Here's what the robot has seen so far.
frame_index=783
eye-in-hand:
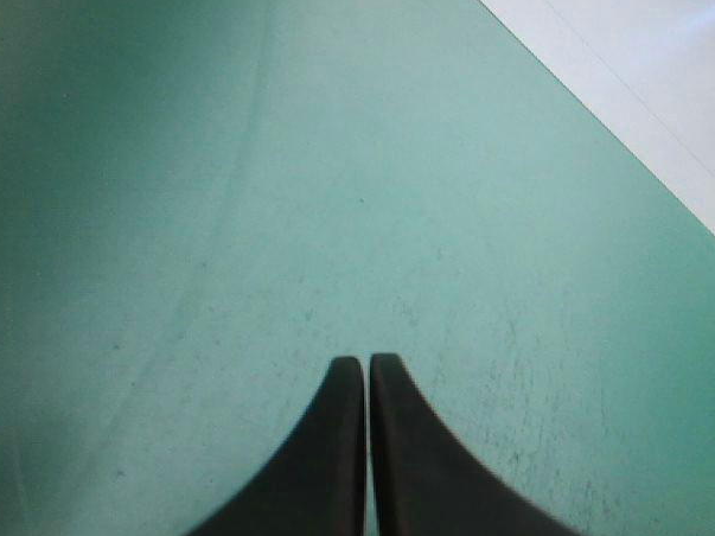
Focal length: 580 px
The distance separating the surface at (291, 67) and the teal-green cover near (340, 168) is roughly 7 cm.
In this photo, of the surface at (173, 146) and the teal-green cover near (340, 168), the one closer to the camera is the surface at (173, 146).
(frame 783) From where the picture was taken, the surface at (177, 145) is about 30 cm away.
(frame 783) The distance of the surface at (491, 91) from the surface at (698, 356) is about 32 cm.
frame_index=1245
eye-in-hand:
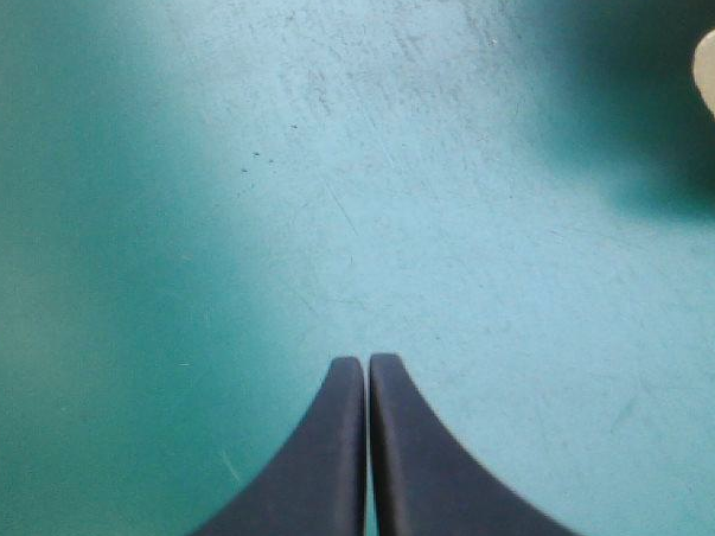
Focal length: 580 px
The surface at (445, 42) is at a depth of 39 cm.
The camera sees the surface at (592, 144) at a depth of 35 cm.
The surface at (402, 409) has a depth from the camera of 9 cm.
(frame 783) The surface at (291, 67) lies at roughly 36 cm from the camera.
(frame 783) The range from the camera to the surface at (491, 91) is 49 cm.
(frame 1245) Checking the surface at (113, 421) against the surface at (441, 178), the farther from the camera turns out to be the surface at (441, 178).
